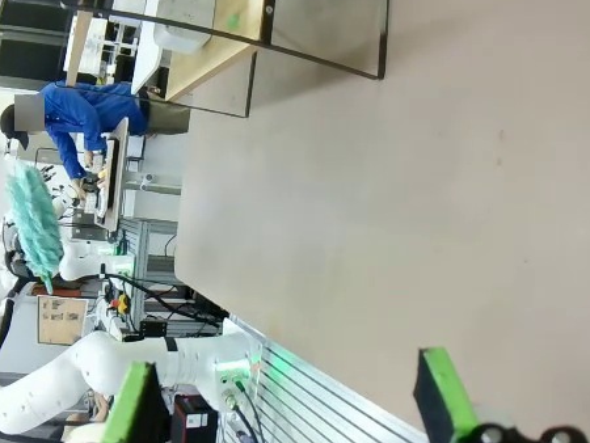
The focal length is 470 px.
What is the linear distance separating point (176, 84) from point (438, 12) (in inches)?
17.90

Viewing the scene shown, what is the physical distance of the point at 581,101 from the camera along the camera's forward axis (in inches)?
12.24

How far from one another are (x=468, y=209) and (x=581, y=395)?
0.193 m

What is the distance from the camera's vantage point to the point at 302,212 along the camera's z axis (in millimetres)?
674

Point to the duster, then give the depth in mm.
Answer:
(37, 226), 745 mm

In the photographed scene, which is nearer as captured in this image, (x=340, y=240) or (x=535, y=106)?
(x=535, y=106)

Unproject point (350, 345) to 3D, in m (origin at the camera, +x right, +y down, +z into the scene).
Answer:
(0.067, 0.147, 0.546)

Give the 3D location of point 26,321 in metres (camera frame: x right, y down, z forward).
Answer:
(-3.255, 1.217, 4.999)

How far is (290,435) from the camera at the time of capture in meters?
0.900

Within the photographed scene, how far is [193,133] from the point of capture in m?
1.193

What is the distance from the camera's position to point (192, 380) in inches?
40.33

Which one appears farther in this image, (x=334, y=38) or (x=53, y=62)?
(x=53, y=62)

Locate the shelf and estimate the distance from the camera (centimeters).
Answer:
(237,8), 51.4 centimeters

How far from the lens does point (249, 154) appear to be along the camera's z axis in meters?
0.857

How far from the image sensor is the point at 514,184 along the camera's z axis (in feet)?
1.204

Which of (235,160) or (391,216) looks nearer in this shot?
(391,216)

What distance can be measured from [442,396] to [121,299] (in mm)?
2462

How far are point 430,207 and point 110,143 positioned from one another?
2174mm

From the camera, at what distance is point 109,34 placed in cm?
352.4
